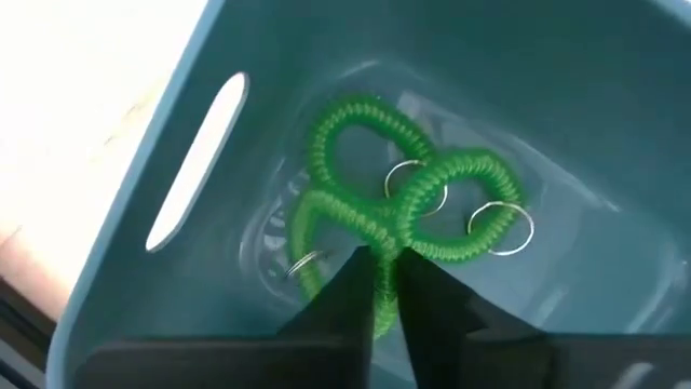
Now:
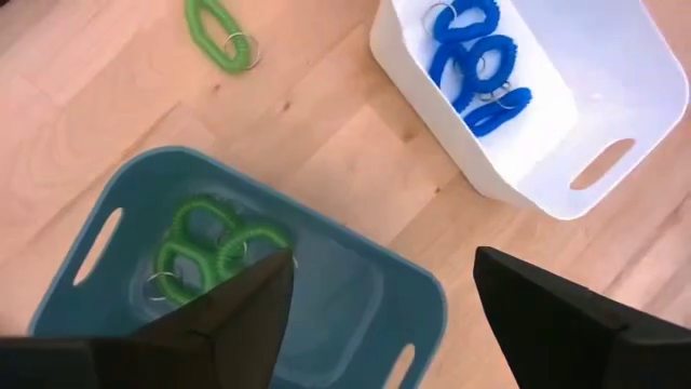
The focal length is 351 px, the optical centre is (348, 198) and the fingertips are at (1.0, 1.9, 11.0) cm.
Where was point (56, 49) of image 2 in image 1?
out of view
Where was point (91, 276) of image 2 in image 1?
[182, 228]
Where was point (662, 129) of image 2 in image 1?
out of view
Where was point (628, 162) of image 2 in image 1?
out of view
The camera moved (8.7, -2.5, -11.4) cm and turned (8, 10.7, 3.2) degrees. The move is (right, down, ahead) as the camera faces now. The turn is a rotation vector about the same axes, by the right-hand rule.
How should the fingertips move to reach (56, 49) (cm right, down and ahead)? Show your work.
Match in image 1: out of view, so can't triangulate
Depth by eye ≈ 21.5 cm
Right of the camera ≈ -18.1 cm
Down from the camera ≈ -9.3 cm
From the fingertips = (right, down, depth) − fingertips = (-18.1, -9.3, 21.5) − (1.0, 1.9, 11.0) = (-19.1, -11.2, 10.5) cm
If I closed now, would that point be between the fingertips? no
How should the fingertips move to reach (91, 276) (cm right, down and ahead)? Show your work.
Match in image 1: (182, 228)
Lens distortion: too large to triangulate
Depth by eye ≈ 18.8 cm
Right of the camera ≈ -14.0 cm
Down from the camera ≈ 4.2 cm
From the fingertips = (right, down, depth) − fingertips = (-14.0, 4.2, 18.8) − (1.0, 1.9, 11.0) = (-15.0, 2.3, 7.8) cm
If I closed now, would that point be between the fingertips? no
